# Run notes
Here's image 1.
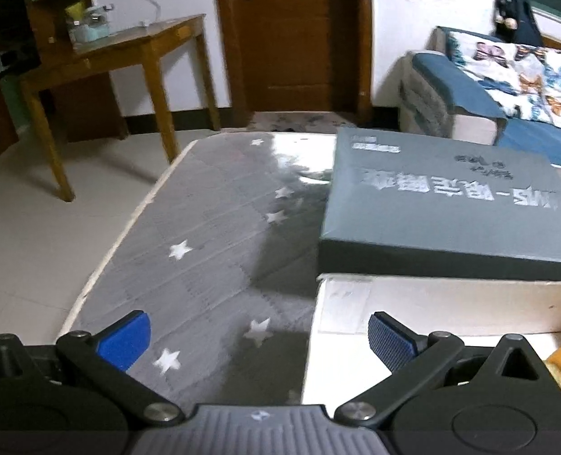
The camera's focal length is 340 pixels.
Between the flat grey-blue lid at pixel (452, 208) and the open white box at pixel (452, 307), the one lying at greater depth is the flat grey-blue lid.
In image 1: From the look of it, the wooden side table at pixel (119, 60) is 1099 mm from the camera.
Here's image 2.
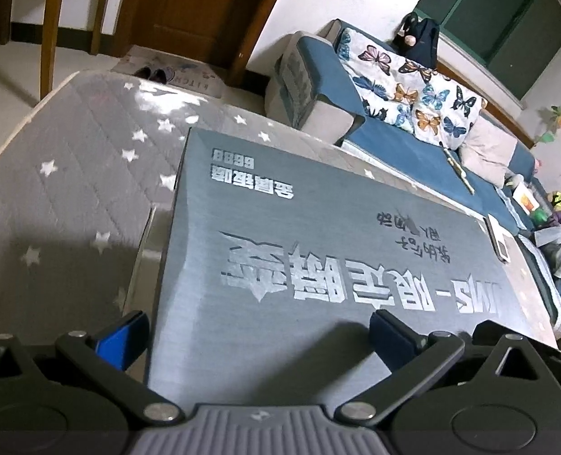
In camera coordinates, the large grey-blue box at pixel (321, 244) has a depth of 166 mm.
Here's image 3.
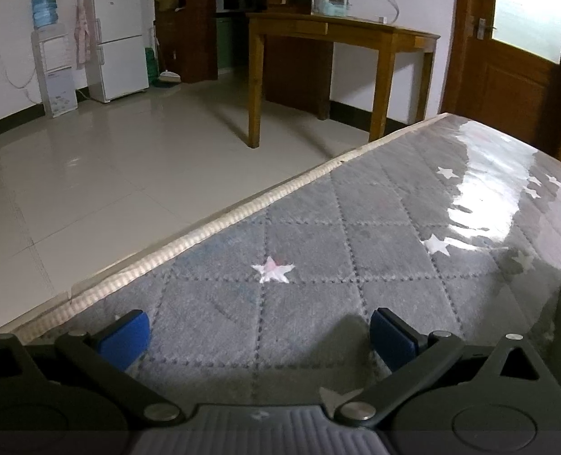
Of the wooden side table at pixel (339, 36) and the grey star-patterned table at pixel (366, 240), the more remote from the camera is the wooden side table.
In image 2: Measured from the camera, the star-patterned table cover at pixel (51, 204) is 297 mm away.
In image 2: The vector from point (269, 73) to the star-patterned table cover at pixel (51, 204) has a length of 1939 mm.
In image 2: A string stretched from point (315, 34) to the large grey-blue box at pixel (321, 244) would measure 1958 mm.
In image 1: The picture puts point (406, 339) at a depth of 107 mm.
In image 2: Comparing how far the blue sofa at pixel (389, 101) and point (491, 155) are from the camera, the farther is point (491, 155).
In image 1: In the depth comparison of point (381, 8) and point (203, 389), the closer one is point (203, 389).
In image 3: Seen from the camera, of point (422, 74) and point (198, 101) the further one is point (198, 101).
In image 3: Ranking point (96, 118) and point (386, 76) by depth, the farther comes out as point (96, 118).
